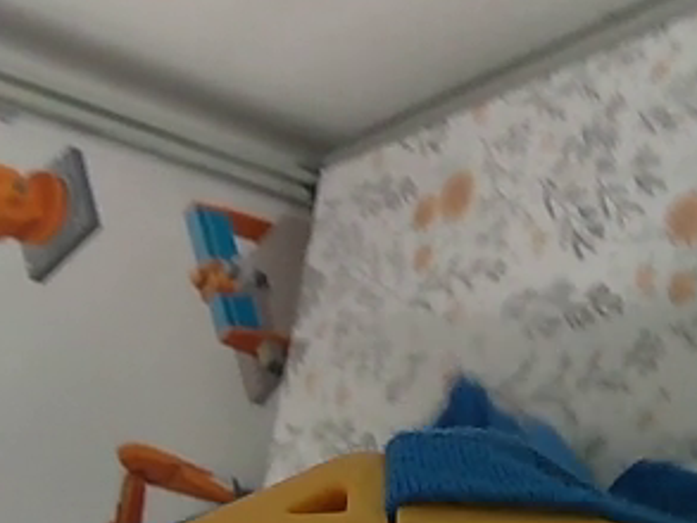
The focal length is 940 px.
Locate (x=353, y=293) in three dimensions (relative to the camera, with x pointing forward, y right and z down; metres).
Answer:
(0.786, 0.004, 0.025)

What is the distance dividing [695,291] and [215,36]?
0.460m

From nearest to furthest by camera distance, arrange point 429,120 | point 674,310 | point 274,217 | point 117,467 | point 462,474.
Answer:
point 462,474 → point 674,310 → point 429,120 → point 117,467 → point 274,217

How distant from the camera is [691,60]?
0.522 meters

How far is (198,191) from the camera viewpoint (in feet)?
3.008

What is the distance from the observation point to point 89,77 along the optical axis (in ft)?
2.800

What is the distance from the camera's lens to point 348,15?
68.5cm

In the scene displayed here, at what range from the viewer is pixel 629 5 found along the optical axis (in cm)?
59.7

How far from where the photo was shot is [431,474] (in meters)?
0.086

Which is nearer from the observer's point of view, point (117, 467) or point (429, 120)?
point (429, 120)

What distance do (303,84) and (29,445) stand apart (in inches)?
15.07

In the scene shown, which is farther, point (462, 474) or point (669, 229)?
point (669, 229)

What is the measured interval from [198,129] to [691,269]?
543 mm

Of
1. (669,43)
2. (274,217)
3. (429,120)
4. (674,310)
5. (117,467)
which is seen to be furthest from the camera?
(274,217)

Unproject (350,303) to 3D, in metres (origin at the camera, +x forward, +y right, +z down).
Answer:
(0.787, 0.002, 0.033)

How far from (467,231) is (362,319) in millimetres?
137

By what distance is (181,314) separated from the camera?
895 mm

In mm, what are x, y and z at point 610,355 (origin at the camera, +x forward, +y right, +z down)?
(522, 145, 51)

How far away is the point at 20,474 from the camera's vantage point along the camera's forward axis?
804mm

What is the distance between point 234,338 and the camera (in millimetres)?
921

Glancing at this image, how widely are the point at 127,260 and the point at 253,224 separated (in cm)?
13.4

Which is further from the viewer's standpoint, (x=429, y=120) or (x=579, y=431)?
(x=429, y=120)

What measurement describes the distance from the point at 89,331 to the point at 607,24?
515 mm
